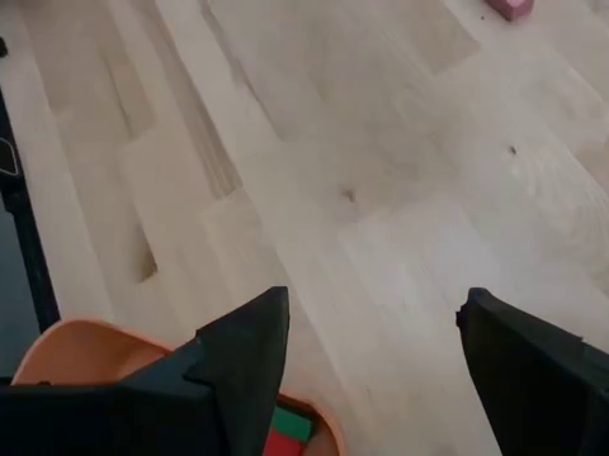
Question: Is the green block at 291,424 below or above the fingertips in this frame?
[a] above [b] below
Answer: [b] below

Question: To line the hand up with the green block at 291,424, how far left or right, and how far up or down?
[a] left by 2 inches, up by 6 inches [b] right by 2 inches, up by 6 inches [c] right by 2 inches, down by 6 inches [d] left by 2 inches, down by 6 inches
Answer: [d] left by 2 inches, down by 6 inches

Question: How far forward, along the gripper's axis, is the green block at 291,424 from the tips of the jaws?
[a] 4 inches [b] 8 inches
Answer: [a] 4 inches

